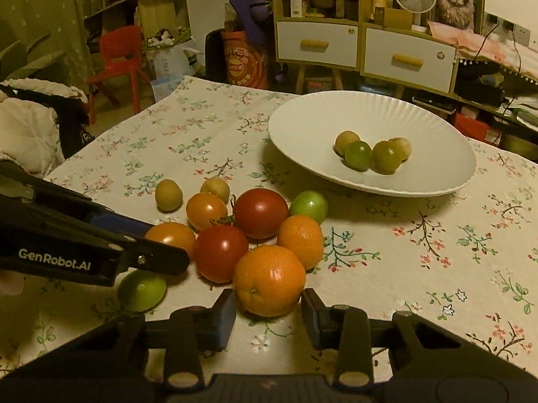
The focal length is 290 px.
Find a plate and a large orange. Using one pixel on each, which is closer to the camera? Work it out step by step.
Plate: at (304, 128), depth ≈ 29.0 cm
Large orange: at (269, 276), depth ≈ 15.3 cm
Comparison: 15.3 < 29.0
Answer: large orange
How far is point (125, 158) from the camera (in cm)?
32.6
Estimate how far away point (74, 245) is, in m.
0.098
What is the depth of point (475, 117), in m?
0.885
